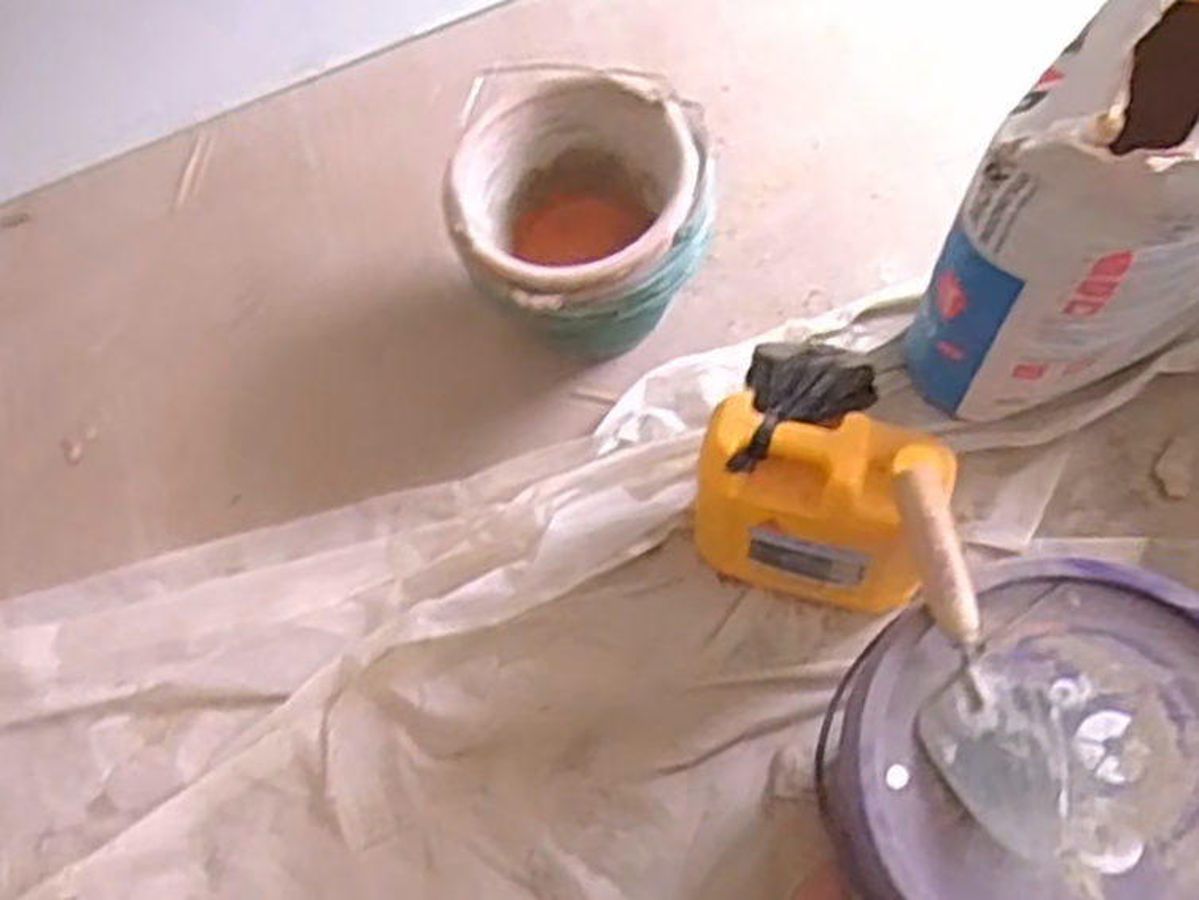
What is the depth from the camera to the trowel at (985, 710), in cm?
78.8
